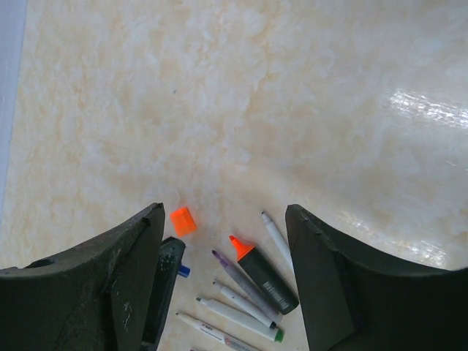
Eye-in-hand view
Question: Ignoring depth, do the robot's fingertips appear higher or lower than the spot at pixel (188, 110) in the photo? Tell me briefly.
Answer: In the photo, the robot's fingertips appear lower than the spot at pixel (188, 110).

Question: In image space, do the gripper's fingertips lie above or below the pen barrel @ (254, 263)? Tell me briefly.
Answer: In the picture, the gripper's fingertips are above the pen barrel @ (254, 263).

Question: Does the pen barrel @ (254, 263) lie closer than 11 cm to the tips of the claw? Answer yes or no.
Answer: no

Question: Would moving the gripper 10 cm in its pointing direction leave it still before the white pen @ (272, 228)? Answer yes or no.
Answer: no

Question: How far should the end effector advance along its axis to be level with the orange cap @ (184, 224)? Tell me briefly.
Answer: About 10.0 cm along the axis.

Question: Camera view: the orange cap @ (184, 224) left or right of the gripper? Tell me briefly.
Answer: Left!

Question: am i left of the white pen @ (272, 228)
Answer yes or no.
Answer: yes

